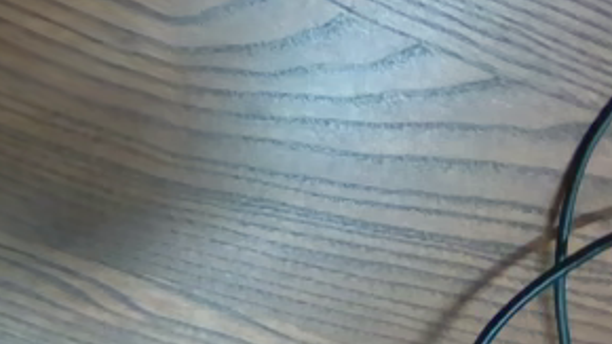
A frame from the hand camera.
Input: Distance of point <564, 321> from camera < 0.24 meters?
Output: no
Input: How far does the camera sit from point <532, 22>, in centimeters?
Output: 27.6 centimeters.
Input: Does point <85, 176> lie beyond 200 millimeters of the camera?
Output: yes
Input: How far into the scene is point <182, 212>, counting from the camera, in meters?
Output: It's roughly 0.261 meters from the lens.
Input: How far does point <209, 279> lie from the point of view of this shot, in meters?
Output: About 0.268 meters.
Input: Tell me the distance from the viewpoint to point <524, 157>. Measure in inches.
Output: Maybe 11.3 inches.
